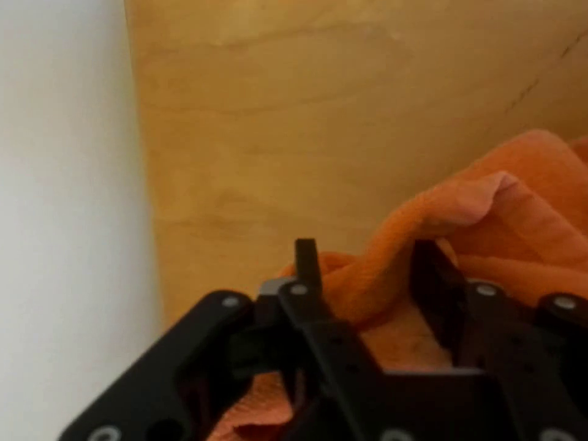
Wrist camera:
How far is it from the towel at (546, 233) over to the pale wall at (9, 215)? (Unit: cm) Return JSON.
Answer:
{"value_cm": 36.8}
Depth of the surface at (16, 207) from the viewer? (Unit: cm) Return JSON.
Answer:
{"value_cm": 35.4}
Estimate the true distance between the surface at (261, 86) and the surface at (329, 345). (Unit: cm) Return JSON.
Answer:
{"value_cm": 22.4}
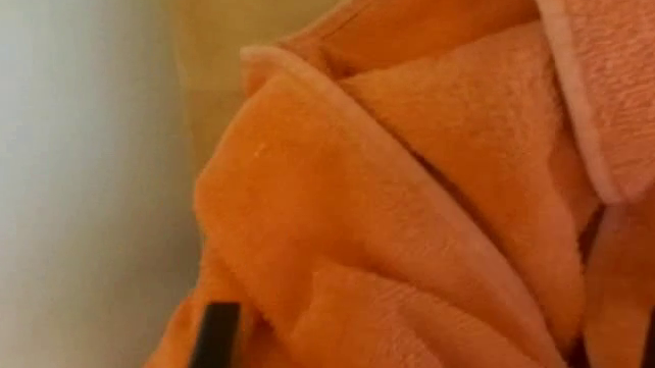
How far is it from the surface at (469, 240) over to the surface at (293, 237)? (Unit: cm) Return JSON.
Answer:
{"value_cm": 4.5}
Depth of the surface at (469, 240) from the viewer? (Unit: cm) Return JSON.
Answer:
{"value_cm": 18.9}
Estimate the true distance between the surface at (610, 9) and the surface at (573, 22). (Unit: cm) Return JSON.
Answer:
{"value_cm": 0.9}
